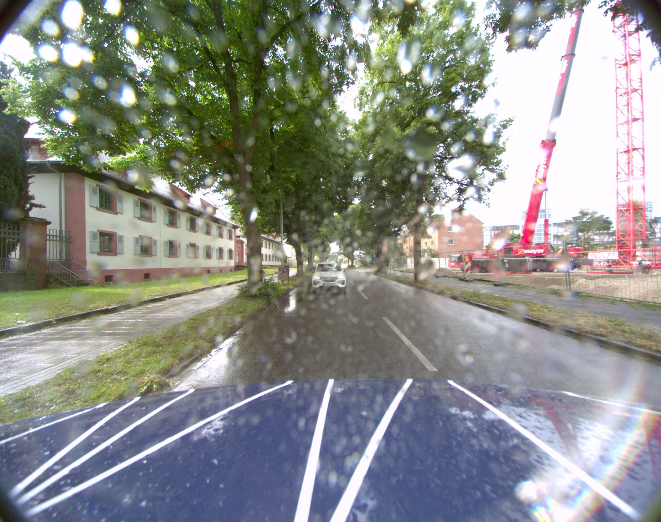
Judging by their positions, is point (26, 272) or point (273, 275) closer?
point (26, 272)

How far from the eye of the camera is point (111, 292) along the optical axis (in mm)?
10485

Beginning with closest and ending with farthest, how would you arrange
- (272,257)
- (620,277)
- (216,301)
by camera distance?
(216,301) < (620,277) < (272,257)

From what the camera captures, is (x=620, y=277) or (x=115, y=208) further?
(x=620, y=277)

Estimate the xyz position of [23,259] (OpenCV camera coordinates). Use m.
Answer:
(-18.40, -0.26, 13.85)

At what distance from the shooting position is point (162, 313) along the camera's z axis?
7140 millimetres

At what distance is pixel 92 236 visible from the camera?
48.3ft

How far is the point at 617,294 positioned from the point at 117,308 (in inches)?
1143

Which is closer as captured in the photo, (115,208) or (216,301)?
(216,301)

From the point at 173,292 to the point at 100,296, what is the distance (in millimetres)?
2277

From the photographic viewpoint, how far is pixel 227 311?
7126 mm

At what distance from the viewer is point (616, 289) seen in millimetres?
17255

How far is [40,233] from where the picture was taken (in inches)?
473

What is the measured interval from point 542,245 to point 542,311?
30948 mm

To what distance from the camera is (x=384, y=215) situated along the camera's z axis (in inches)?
937

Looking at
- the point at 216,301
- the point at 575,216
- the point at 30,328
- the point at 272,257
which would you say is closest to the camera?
the point at 30,328

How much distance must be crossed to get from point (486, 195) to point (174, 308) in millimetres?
17101

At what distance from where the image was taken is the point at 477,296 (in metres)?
9.68

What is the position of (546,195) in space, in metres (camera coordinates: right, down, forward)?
(27.97, -8.90, 30.25)

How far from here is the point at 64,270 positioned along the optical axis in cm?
1373

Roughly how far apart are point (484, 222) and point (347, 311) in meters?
52.2

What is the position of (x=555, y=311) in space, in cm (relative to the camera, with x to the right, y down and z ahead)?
(647, 139, 671)

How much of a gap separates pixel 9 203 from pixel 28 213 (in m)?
1.06
